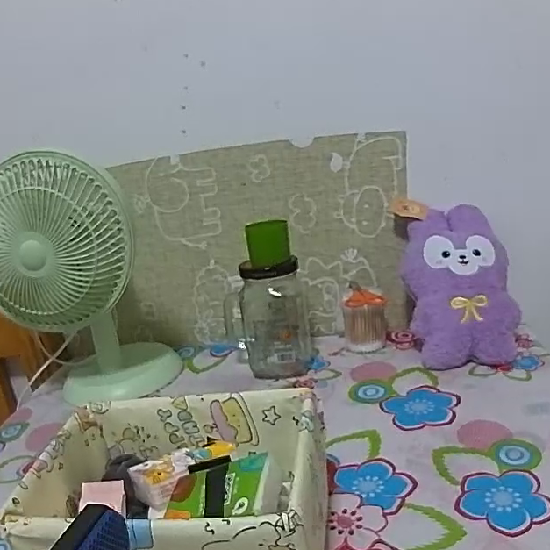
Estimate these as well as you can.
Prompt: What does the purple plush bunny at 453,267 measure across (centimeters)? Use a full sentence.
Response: The physical width of the purple plush bunny at 453,267 comes out to 12.0 cm.

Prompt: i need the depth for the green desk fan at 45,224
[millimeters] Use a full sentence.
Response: The distance from the camera to the green desk fan at 45,224 is 503 mm.

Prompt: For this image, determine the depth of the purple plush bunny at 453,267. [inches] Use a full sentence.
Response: From where the picture was taken, the purple plush bunny at 453,267 is about 25.5 in away.

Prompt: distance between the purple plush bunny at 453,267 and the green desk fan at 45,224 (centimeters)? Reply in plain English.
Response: Straight-line distance, the purple plush bunny at 453,267 to the green desk fan at 45,224: 47.8 cm.

